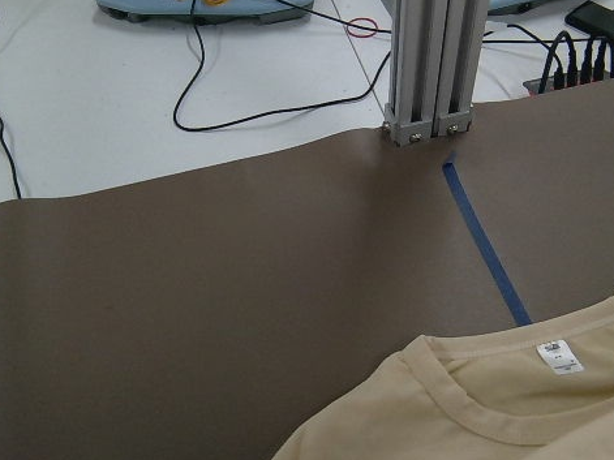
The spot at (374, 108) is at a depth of 69.8cm.
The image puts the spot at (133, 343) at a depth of 41.8cm.
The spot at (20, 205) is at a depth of 49.8cm.
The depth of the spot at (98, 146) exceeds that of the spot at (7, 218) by 20.2cm.
